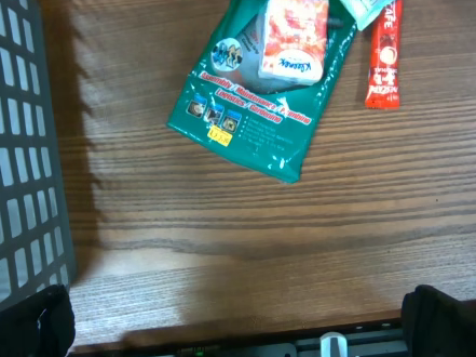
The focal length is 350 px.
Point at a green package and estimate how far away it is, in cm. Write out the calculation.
Location: (245, 113)
Opposite edges: (207, 45), (329, 93)
Span in pixels = √((329 − 207)² + (93 − 45)²) = 131 px
True span ≈ 12.4 cm
Distance from the camera = focal length × true span / span in pixels = 350 × 12.4 / 131 = 33.1 cm
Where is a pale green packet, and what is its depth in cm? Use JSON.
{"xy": [367, 3], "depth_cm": 31.2}
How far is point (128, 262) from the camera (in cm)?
37.1
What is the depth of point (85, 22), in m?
0.345
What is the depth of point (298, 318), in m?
0.379
